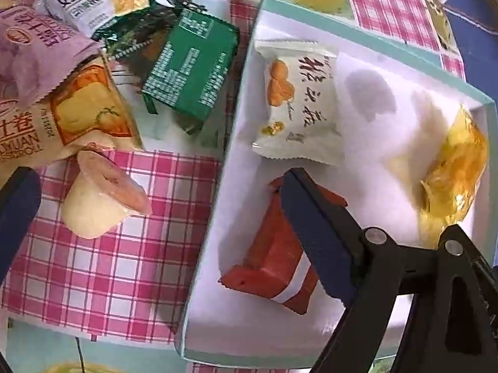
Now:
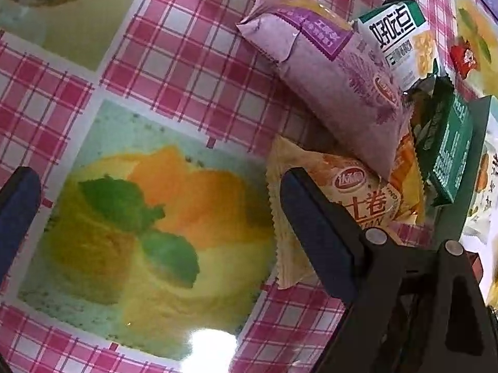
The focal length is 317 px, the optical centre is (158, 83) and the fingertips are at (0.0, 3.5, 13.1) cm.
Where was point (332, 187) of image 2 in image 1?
out of view
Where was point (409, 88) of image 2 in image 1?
[98, 28]
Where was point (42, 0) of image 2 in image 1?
out of view
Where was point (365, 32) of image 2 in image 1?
[47, 2]
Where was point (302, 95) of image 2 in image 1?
out of view
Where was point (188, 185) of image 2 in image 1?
out of view
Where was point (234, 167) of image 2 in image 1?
out of view
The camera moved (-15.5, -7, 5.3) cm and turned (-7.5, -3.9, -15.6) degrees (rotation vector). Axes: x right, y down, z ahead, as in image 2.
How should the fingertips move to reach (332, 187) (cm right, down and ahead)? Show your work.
In image 1: out of view, so can't triangulate
Depth by eye ~ 11.2 cm
Right of the camera ~ 7.2 cm
Down from the camera ~ 4.3 cm
From the fingertips = (right, down, depth) - fingertips = (7.2, 4.3, 11.2) - (0.0, 3.5, 13.1) = (7.2, 0.8, -1.9) cm
Is that point where the fingertips would close? no
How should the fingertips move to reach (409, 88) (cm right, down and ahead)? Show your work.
In image 1: (98, 28)
Lens distortion: too large to triangulate
Depth by eye ~ 14.0 cm
Right of the camera ~ 14.4 cm
Down from the camera ~ 0.3 cm
From the fingertips = (right, down, depth) - fingertips = (14.4, 0.3, 14.0) - (0.0, 3.5, 13.1) = (14.4, -3.2, 0.9) cm
Is that point where the fingertips would close? no
